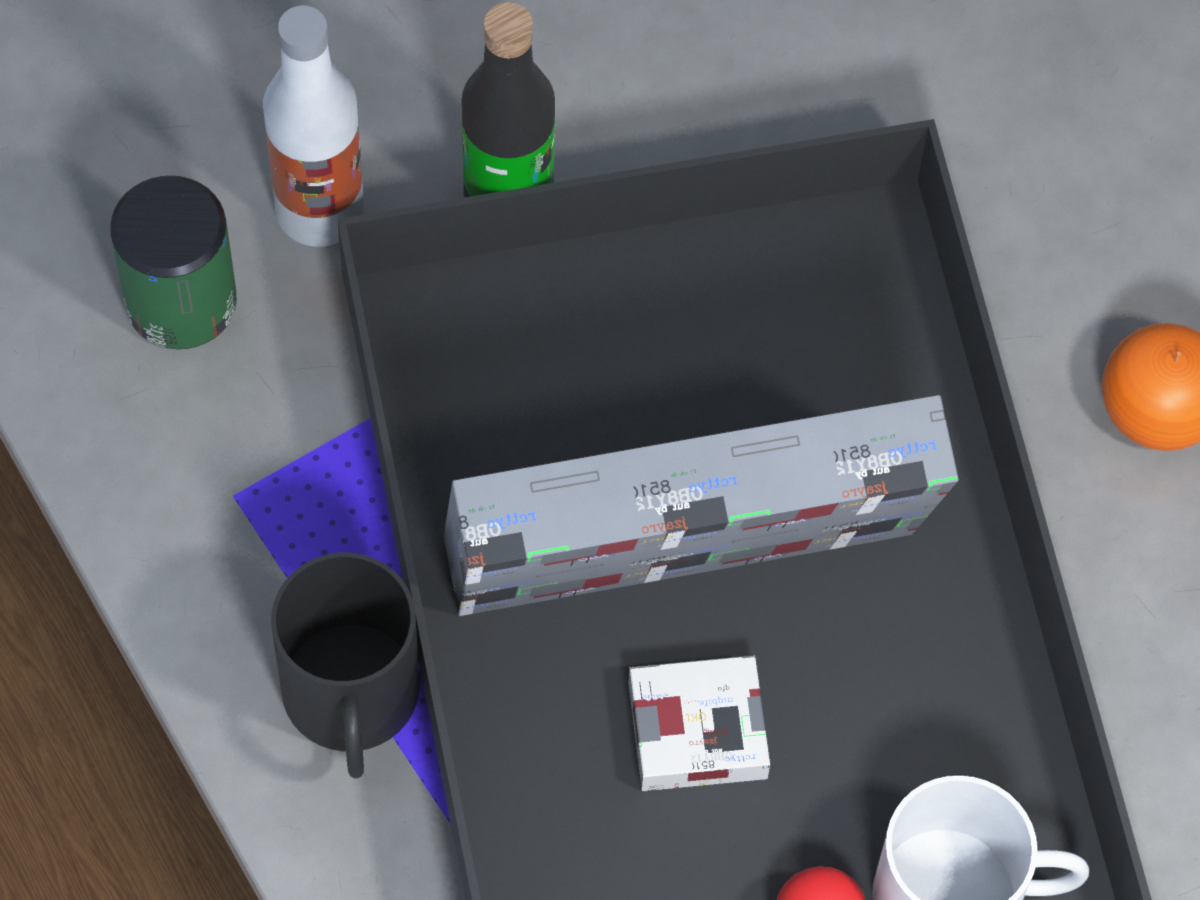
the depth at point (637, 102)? 254 cm
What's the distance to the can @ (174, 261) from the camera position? 236 cm
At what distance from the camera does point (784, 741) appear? 234 cm
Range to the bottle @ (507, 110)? 235 cm
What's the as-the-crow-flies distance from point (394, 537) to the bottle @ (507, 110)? 28 cm
